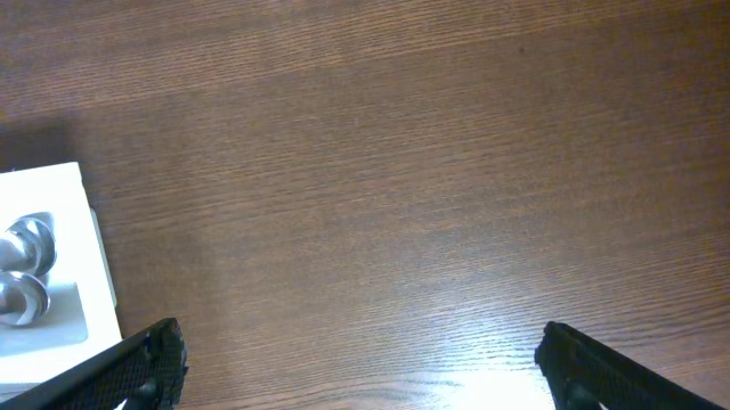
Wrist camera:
What forward advance puts the fingertips level with the metal utensil at [24, 294]? A rough figure will do. Use a full sentence. The forward distance from the fingertips along the tool axis to the metal utensil at [24, 294] is 0.13 m.
Operator question: is the metal utensil at [24, 294] on the right of the gripper? Yes or no? No
